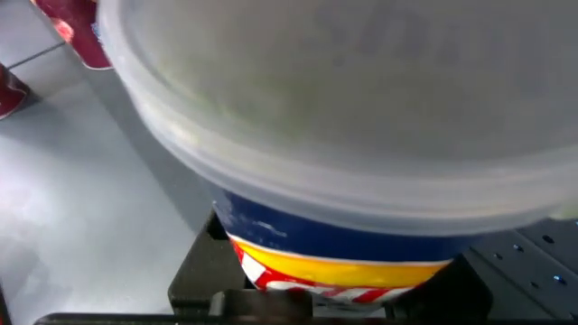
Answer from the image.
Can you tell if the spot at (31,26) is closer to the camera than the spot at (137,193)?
No
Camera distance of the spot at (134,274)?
22.6cm
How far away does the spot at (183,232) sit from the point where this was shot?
24.1cm
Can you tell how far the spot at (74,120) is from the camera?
31.5cm
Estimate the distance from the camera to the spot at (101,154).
28.9cm
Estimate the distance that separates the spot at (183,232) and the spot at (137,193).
6.1cm
